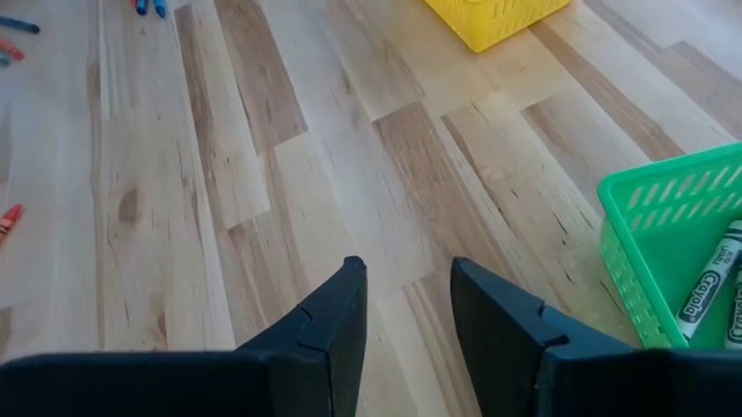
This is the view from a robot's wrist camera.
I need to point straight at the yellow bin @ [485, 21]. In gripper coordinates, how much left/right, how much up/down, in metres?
0.057 m to the right, then 0.084 m up

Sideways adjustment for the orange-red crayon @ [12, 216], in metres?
0.315 m to the left

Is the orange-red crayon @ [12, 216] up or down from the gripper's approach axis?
down

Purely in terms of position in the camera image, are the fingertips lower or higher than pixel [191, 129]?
lower

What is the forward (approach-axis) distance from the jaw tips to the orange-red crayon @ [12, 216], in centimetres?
19.0 cm

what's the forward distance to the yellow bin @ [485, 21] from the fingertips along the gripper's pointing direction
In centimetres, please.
17.0 cm

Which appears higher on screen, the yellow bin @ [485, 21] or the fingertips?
the yellow bin @ [485, 21]

